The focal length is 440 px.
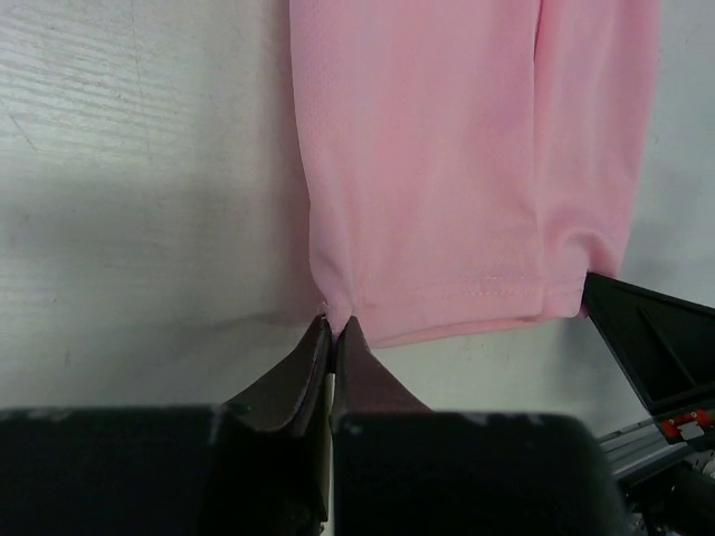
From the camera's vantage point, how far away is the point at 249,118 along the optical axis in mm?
146

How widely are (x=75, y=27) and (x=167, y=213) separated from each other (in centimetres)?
5.4

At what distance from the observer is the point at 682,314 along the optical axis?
0.775ft

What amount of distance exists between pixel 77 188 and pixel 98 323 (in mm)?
41

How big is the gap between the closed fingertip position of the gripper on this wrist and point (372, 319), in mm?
38

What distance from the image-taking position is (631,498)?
14.70 inches

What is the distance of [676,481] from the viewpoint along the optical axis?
0.401 m

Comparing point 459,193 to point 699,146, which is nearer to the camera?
point 459,193

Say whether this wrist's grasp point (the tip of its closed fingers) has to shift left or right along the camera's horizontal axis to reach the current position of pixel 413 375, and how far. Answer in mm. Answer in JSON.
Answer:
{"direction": "right", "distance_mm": 33}

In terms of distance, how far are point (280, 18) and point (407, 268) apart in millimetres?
106

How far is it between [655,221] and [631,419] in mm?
164

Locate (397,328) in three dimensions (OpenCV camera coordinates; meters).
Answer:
(0.018, 0.024, 0.193)

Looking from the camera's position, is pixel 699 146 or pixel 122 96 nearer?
pixel 122 96

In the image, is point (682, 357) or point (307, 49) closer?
point (307, 49)

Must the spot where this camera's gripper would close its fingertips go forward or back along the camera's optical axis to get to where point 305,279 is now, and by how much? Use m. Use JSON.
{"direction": "forward", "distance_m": 0.019}

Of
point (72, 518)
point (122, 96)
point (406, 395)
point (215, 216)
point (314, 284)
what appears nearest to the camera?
point (72, 518)

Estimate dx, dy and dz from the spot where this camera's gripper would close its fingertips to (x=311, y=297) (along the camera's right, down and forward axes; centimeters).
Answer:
(-1.2, -0.8, 2.2)

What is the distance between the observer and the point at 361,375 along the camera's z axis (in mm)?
91

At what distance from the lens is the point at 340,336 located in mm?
121

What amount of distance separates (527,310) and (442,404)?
0.219 feet

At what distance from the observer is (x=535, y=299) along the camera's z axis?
9.20 inches

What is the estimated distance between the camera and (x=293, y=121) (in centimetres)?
15.4

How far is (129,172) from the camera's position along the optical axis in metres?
0.130

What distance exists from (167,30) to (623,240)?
0.858ft

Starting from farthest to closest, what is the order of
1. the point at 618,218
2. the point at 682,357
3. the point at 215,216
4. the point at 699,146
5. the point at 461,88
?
the point at 699,146 > the point at 618,218 > the point at 682,357 > the point at 461,88 > the point at 215,216

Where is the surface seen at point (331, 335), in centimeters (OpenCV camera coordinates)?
(-0.7, 1.7, 12.2)

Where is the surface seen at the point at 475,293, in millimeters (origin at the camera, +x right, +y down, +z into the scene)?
(59, 10, 214)
